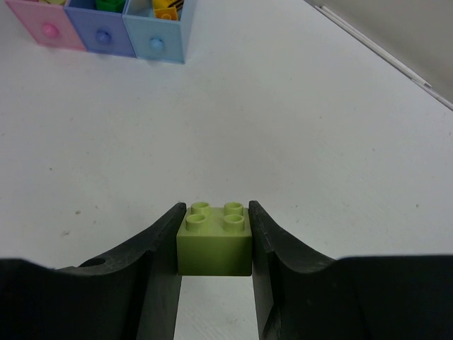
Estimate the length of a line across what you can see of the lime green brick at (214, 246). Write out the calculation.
True span: about 3.3 cm
Edges: (214, 207), (214, 275)
Apparent span = 275 - 207 = 68 px
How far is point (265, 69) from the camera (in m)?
0.426
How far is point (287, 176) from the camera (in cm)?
37.0
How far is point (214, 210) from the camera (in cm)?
13.8
